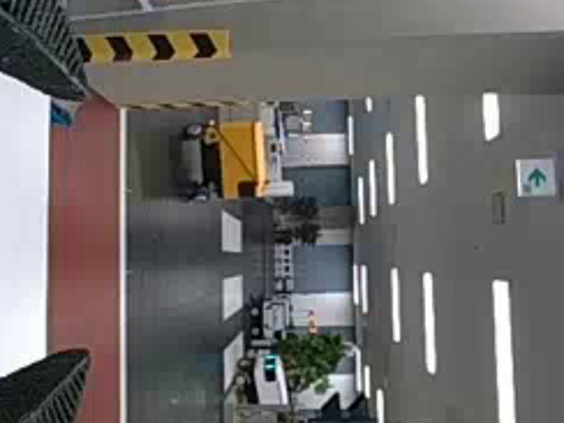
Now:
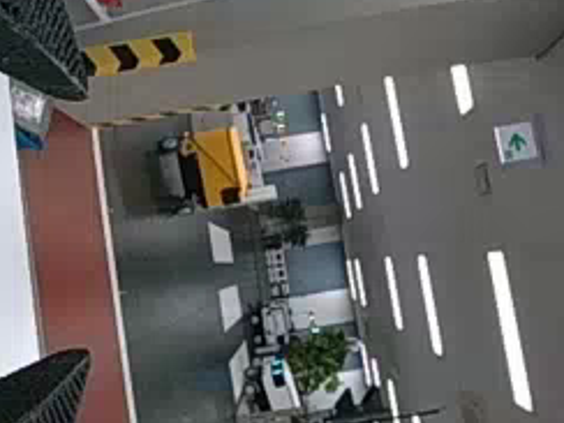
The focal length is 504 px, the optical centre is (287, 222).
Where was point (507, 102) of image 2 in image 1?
[533, 135]
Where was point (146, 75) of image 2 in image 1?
[180, 66]
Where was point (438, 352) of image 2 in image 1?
[430, 370]
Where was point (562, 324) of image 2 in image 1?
[557, 364]
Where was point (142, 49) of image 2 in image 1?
[179, 41]
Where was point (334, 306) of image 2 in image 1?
[335, 308]
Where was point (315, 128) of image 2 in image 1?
[340, 129]
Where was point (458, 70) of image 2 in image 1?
[490, 97]
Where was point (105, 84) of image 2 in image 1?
[138, 71]
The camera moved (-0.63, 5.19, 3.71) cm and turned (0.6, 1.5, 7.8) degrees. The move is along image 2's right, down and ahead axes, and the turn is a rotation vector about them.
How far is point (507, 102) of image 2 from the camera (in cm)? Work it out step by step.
Same point in image 1: (533, 135)
Lens distortion: small
Corrected for the turn = (533, 135) rotated by (-0.6, -1.5, -7.8) degrees = (503, 110)
Parallax in y = 110 - 102 = 8 px, too small to triangulate
Depth by eye ≈ 346.3 cm
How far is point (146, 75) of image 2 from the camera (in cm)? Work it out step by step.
Same point in image 1: (180, 66)
Lens distortion: small
Corrected for the turn = (180, 66) rotated by (-0.6, -1.5, -7.8) degrees = (147, 88)
Parallax in y = 88 - 75 = 13 px
Pixels from centre = 88 - 222 = -134 px
Depth = (focal length · move down - pixels from centre · move ahead) / parallax = (504 · 5.19 - (-134) · 3.71) / 13 = (2615.76 - (-497.14)) / 13 = 3112.9 / 13 = 239.5 cm
